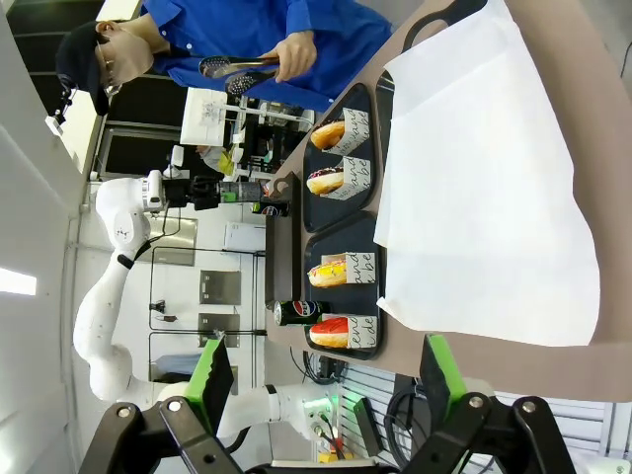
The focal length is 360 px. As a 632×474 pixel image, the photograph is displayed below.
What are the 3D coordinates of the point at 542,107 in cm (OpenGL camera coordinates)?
(22.2, 13.4, -28.4)

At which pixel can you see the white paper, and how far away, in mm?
[484,188], 378 mm

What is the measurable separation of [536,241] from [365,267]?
32.5 cm

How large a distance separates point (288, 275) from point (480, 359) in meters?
0.69

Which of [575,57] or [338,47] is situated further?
[338,47]

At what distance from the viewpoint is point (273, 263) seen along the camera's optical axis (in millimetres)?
1159

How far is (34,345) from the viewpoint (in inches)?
99.76

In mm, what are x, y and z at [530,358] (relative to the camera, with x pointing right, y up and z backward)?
(223, -120, -313)

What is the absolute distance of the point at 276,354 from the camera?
3748mm

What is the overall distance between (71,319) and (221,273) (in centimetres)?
193.3

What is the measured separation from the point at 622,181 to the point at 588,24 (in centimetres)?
17.4

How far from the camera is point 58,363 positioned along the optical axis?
9.881 feet

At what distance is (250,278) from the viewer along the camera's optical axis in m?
4.34

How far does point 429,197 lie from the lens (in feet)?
1.47

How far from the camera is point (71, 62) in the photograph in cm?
55.3

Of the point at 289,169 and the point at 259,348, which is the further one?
the point at 259,348

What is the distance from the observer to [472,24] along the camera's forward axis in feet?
1.26

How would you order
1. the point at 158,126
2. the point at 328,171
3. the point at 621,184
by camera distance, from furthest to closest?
the point at 158,126 > the point at 328,171 > the point at 621,184
